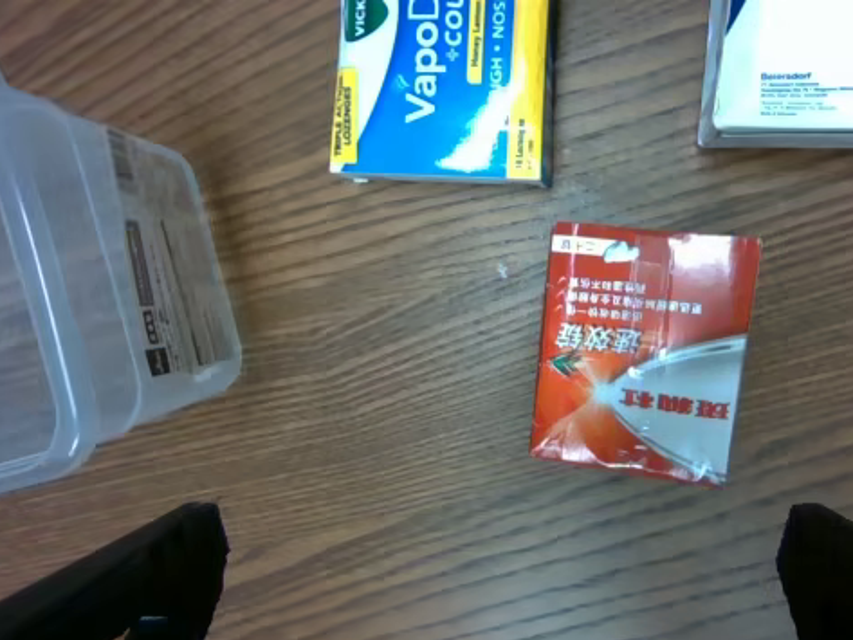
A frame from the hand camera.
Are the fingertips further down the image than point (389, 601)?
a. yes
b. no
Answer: b
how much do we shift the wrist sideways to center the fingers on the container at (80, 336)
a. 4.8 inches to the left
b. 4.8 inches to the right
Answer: a
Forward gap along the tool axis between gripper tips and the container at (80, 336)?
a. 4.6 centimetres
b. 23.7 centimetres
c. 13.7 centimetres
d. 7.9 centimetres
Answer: d
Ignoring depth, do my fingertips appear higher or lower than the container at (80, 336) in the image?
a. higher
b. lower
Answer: b
